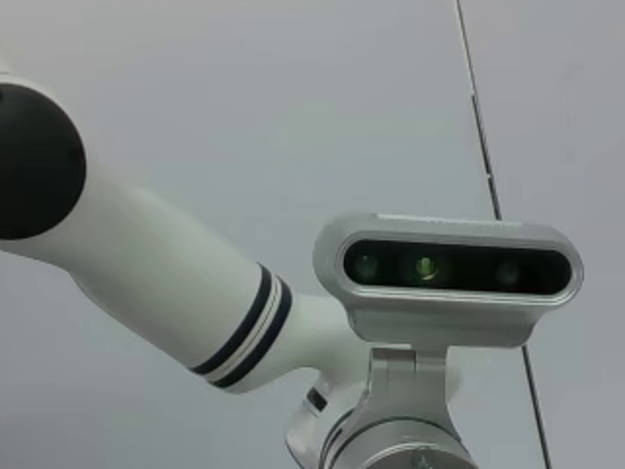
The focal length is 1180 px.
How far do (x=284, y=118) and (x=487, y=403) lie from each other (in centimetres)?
24.9

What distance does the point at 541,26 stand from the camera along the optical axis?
83.0 centimetres

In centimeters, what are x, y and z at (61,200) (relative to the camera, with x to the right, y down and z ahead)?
(-9.5, -1.3, 45.4)

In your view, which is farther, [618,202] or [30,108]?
[618,202]

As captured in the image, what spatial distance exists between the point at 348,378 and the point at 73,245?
0.15 metres

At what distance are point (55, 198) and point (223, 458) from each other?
42.1 cm

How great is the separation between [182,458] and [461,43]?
35.1 cm

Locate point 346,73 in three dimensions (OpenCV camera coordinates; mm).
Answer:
(24, -112, 832)

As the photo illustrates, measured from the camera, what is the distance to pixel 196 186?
0.83m

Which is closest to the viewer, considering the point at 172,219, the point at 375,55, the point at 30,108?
the point at 30,108

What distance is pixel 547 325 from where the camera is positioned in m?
0.84

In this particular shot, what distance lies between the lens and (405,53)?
831 mm

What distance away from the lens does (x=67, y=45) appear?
2.728 ft

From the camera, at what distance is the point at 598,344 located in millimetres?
838

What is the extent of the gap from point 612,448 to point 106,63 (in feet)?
1.47

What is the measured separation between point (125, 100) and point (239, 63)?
0.08 metres

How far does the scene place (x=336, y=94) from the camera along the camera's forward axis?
0.83 meters

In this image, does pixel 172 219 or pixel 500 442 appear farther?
pixel 500 442

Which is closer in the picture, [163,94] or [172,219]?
[172,219]

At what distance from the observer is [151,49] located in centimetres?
83.2

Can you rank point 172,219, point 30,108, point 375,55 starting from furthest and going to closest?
point 375,55 > point 172,219 > point 30,108

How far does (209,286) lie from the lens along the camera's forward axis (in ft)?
1.69

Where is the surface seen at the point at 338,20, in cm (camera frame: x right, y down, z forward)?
(1.8, -14.7, 83.0)
